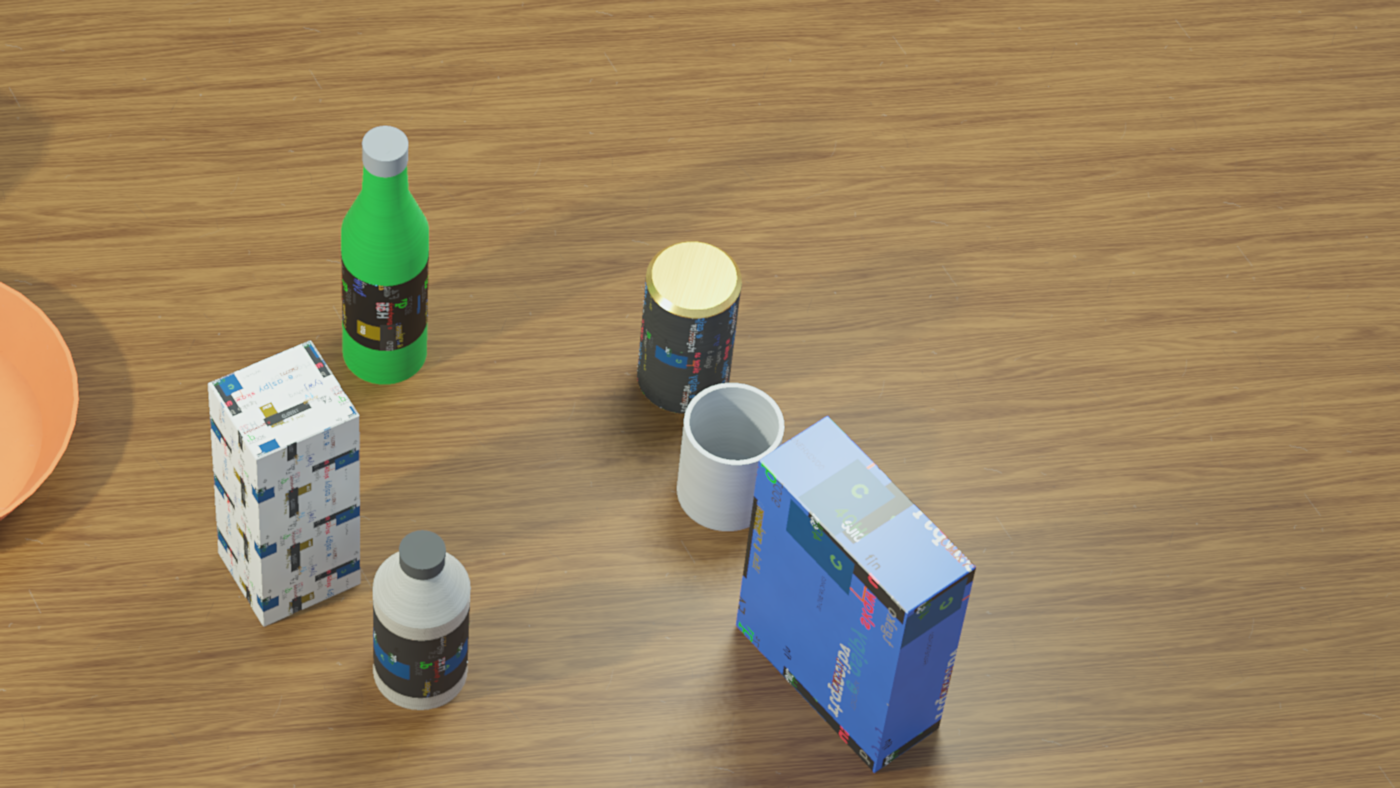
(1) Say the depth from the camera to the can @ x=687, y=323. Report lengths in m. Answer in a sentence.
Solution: I'd estimate 2.61 m.
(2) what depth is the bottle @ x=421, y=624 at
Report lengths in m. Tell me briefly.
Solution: Roughly 2.47 m from the viewpoint.
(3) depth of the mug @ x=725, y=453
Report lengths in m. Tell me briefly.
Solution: Depth: 2.68 m.
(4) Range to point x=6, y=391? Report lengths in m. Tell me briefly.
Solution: Looks like 2.67 m.
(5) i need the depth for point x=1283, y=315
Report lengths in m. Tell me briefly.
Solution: Somewhere near 2.79 m.
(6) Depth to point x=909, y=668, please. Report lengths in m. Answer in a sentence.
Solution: Point x=909, y=668 sits about 2.45 m away.
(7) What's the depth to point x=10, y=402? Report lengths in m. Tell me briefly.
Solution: Close to 2.67 m.
